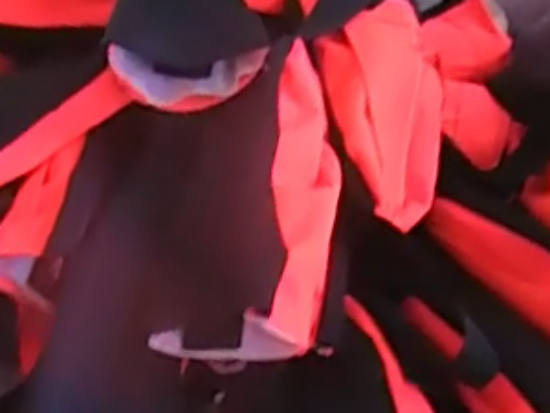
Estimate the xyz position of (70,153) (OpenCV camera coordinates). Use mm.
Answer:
(-135, -35, 677)

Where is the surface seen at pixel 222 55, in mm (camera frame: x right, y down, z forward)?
(-35, -97, 676)

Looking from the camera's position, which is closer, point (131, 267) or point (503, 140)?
point (131, 267)

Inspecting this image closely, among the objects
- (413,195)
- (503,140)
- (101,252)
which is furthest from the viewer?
(503,140)

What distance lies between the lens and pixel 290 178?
63.9 cm

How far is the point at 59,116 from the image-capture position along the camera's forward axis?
68.2cm

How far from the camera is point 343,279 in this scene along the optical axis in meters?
0.64

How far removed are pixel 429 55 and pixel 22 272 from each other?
32.6 cm

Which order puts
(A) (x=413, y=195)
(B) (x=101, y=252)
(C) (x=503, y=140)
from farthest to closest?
(C) (x=503, y=140) > (A) (x=413, y=195) > (B) (x=101, y=252)

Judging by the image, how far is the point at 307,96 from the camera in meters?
0.68

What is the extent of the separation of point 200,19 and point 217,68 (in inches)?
1.48

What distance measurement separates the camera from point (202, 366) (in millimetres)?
634

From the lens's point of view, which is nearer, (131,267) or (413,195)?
(131,267)

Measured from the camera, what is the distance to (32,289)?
633mm

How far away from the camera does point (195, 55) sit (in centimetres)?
66.5

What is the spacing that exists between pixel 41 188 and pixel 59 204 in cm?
2.4

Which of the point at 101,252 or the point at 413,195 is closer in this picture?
the point at 101,252

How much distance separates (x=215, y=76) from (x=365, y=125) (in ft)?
0.34

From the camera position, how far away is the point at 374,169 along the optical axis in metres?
0.68

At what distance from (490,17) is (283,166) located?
317 mm

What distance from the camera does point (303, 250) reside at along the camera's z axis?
0.60 m

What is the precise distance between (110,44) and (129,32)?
16mm

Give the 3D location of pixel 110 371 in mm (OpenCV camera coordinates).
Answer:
(-97, 98, 602)
